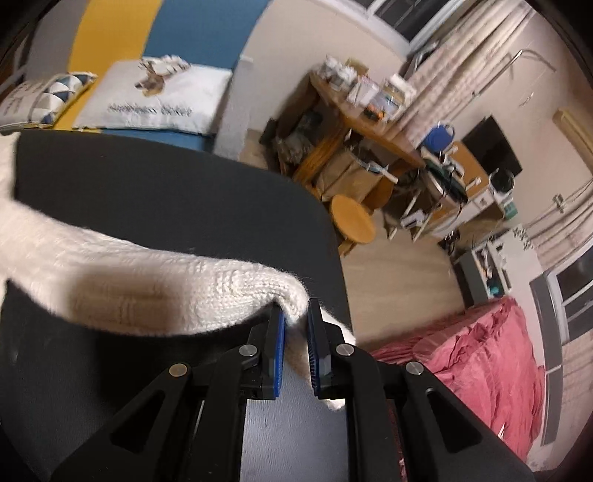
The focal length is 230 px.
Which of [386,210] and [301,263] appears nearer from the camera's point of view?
[301,263]

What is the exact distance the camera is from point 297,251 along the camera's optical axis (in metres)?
0.27

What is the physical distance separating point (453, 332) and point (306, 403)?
0.67m

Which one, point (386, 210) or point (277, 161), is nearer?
point (277, 161)

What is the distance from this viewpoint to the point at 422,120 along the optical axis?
0.96 metres

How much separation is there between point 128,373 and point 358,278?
1043 mm

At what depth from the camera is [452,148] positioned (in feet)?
4.34

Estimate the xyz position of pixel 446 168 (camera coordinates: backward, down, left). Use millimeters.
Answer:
(-1072, -471, -911)

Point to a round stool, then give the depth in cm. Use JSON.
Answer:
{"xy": [352, 223], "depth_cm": 88.4}

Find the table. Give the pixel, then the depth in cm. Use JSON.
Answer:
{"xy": [148, 193], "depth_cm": 20.5}

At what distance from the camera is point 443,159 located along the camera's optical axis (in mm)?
1081

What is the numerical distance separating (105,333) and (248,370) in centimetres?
14.2

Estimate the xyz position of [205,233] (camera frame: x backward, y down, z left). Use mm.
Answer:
(-219, -15, 88)

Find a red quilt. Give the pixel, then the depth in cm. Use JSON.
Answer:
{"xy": [474, 356], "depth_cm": 42.5}

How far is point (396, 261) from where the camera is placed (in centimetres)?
131.6

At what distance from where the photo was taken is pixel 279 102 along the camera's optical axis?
42.32 inches

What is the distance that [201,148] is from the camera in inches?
21.25

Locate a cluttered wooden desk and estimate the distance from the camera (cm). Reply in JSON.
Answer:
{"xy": [371, 122], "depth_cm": 74.1}

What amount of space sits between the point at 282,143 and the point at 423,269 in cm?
126.8

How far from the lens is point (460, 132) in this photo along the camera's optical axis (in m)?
1.25

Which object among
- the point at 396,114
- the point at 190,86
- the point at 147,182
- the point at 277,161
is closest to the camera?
the point at 147,182

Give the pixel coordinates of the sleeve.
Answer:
(185, 293)
